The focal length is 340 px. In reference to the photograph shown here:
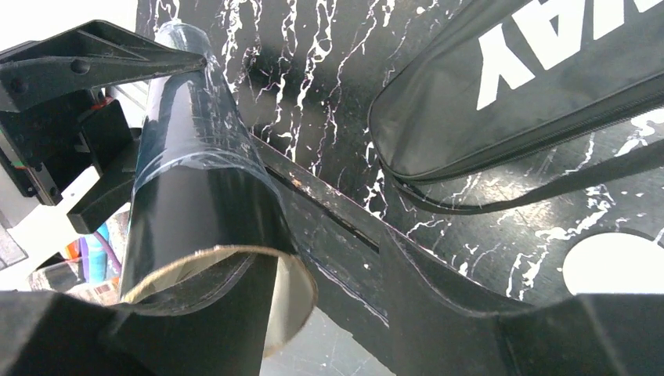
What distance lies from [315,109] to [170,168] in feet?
0.860

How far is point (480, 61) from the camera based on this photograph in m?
0.265

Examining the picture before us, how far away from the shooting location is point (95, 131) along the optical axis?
0.252m

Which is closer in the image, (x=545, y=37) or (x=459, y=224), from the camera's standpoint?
(x=545, y=37)

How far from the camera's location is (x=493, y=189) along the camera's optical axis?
29.0 centimetres

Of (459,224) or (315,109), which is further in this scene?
(315,109)

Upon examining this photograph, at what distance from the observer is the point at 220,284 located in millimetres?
84

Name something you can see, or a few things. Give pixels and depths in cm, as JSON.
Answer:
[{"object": "round pale lid", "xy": [615, 262], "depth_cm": 24.9}, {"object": "black bag", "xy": [532, 86], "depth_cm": 25.2}]

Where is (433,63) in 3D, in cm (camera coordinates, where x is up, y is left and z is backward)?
(10.7, -8.4, -28.2)

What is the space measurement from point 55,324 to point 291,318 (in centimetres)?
11.5

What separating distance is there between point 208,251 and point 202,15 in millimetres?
464

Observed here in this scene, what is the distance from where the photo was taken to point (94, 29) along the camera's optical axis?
23.2cm

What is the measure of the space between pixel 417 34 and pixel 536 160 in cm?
14.8

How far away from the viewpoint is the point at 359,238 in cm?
38.7

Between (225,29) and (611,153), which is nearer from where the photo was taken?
(611,153)

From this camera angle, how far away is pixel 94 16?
1.855 feet

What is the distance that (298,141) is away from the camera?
0.405m

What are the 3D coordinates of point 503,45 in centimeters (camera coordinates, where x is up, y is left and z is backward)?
(11.2, -13.1, -25.5)
